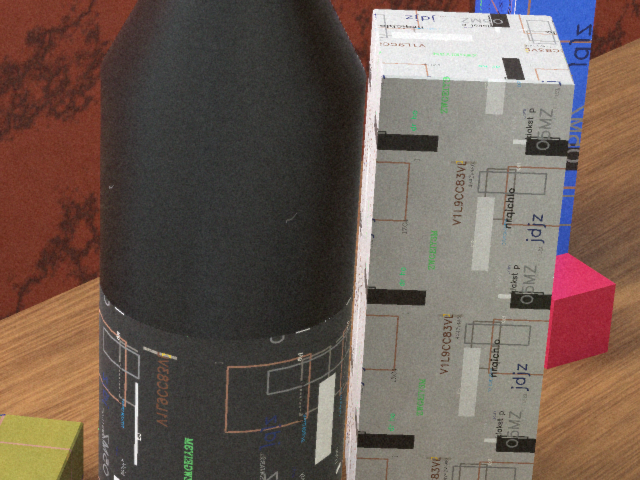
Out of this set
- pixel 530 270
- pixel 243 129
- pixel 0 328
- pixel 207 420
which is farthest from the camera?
pixel 0 328

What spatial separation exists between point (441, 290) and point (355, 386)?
7.5cm

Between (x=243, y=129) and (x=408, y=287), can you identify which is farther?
(x=408, y=287)

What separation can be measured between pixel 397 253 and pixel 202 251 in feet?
0.464

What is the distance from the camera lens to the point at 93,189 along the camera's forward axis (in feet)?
4.664

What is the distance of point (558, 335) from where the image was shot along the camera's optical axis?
3.314 ft

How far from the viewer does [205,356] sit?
2.324ft

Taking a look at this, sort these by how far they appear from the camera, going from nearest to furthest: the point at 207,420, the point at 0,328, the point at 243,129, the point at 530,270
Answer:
the point at 243,129, the point at 207,420, the point at 530,270, the point at 0,328

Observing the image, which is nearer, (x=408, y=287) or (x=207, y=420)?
(x=207, y=420)

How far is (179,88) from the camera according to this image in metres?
0.674

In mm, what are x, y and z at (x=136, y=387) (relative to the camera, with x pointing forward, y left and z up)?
(725, 62, -50)

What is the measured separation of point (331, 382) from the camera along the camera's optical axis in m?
0.737

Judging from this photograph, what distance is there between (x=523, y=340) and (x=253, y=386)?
157 millimetres

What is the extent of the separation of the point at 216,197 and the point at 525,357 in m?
0.200

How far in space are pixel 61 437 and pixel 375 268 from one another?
0.527 feet

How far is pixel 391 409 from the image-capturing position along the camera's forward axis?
0.846 meters

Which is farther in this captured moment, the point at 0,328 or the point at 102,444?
the point at 0,328

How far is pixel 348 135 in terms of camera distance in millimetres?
698

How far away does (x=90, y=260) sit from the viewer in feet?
4.733

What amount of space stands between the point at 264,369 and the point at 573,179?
0.383m

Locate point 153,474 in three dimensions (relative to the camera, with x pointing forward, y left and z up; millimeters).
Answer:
(735, 57, -80)

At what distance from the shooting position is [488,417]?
2.786 ft

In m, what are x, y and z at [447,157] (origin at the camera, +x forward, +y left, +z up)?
(0.799, -0.047, 0.031)
